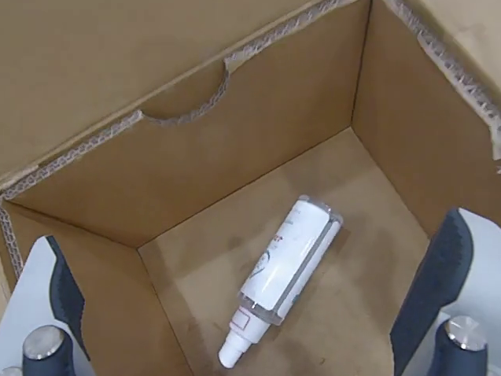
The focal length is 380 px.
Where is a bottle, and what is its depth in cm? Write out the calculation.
Location: (285, 270)
Endpoints: (223, 366), (325, 204)
Size in pixels = sqrt((325 - 223)^2 + (366 - 204)^2) = 191 px
Physical size ≈ 13.5 cm
Depth = focal length * physical size / size in pixels = 380 * 13.5 / 191 = 26.9 cm
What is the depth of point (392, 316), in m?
0.29
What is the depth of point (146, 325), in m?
0.27
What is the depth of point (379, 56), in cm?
22.0
